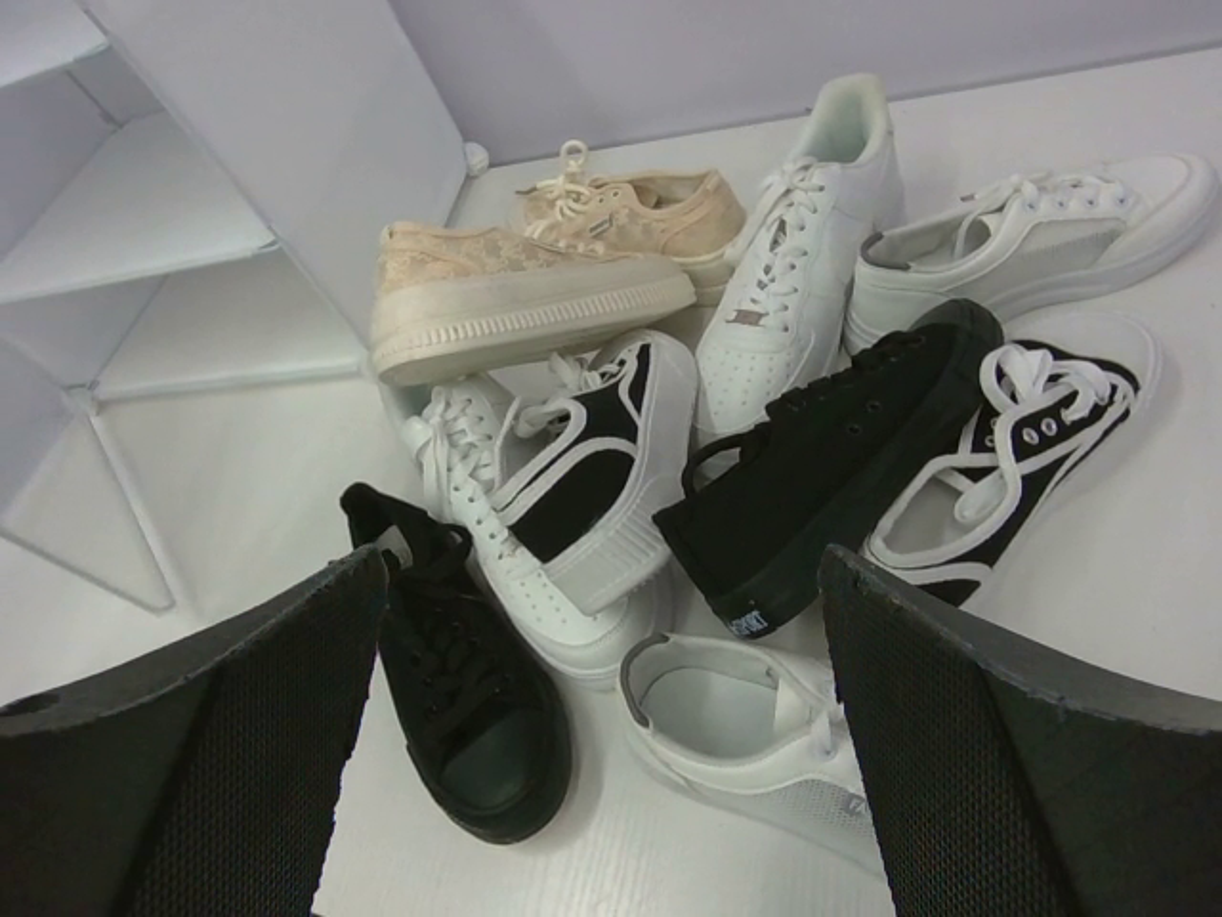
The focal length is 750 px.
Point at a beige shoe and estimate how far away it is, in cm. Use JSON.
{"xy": [472, 300], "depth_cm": 42.3}
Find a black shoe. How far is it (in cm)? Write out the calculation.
Location: (842, 444)
Opposite edges: (777, 399), (892, 500)
Span in the image = √((892 − 777)² + (500 − 399)²) = 153 px
Actual span ≈ 7.5 cm
Depth = focal length × actual span ÷ span in the image = 750 × 7.5 ÷ 153 = 36.8 cm
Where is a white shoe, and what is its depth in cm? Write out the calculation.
Location: (1028, 243)
Opposite edges: (1009, 177), (1043, 304)
Span in the image = √((1043 − 1009)² + (304 − 177)²) = 131 px
Actual span ≈ 8.4 cm
Depth = focal length × actual span ÷ span in the image = 750 × 8.4 ÷ 131 = 48.1 cm
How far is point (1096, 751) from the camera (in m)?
0.064
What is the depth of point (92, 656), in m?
0.599
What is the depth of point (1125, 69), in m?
0.588
